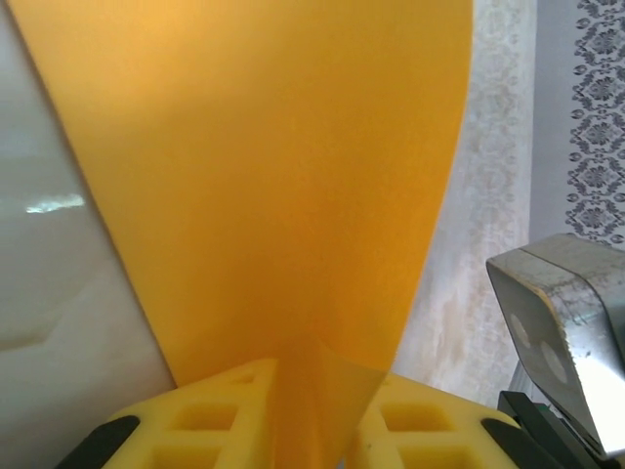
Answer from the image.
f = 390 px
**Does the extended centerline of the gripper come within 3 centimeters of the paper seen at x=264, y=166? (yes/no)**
no

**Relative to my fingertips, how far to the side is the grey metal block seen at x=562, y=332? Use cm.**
5.0 to the right

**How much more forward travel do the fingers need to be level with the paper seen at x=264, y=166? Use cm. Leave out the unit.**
2.6

